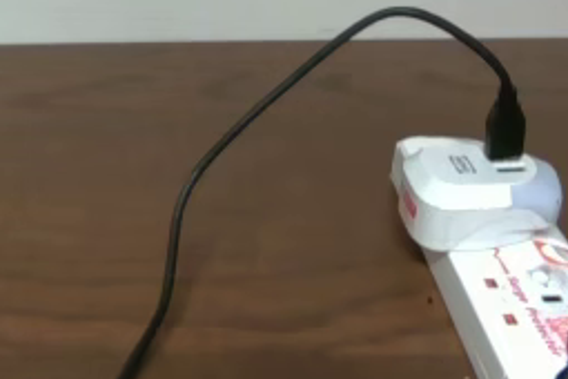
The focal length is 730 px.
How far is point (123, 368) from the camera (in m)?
0.31
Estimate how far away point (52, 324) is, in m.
0.34
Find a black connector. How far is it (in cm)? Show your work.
Location: (506, 128)
Endpoints: (505, 85), (505, 159)
Apparent size = 159 - 85 = 74 px
Real size ≈ 3.5 cm
Depth = focal length * real size / apparent size = 730 * 3.5 / 74 = 34.5 cm
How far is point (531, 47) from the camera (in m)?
0.59
